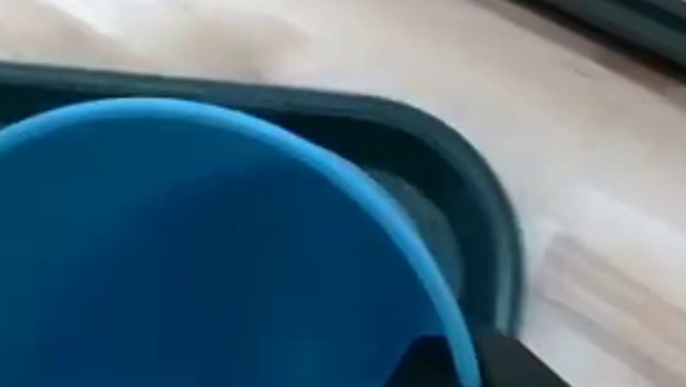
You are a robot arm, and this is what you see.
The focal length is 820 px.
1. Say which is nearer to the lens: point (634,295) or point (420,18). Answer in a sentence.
Point (634,295) is nearer.
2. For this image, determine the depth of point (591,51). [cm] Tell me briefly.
Estimated at 31.8 cm.
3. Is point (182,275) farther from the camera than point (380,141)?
no
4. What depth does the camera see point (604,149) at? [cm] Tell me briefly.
Maybe 30.4 cm.
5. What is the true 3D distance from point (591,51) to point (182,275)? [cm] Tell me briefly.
Around 22.7 cm.
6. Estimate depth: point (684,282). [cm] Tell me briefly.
28.2 cm or so.
